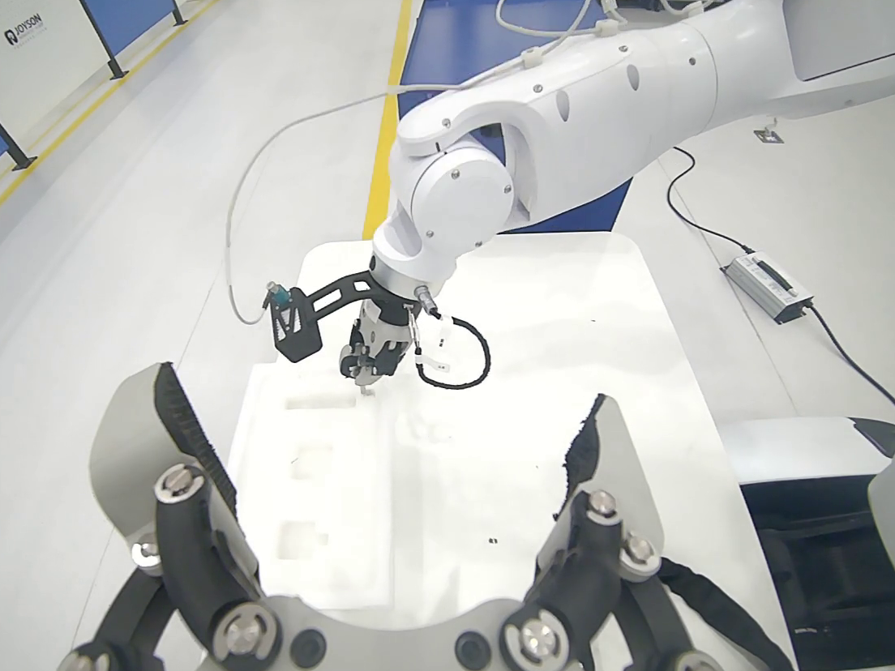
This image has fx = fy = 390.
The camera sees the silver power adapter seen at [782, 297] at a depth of 48 inches.
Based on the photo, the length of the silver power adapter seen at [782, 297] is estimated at 11 inches.
